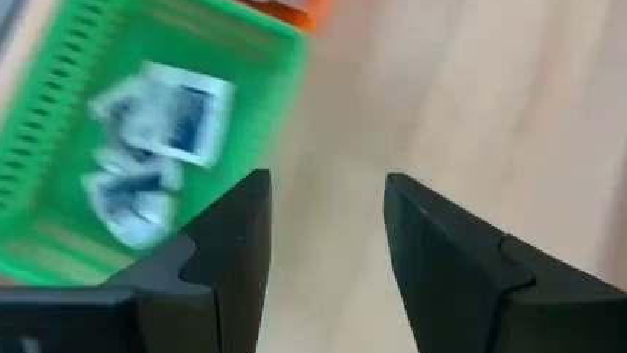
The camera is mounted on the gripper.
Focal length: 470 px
**Question:** Pushed sideways the long way to the frame's border, which border does the green basket at (x=136, y=18) hit, right or left?
**Answer:** right

**Question:** To protect a centred gripper from the green basket at (x=136, y=18), on which side should a bumper pad go, right or left?
**Answer:** left

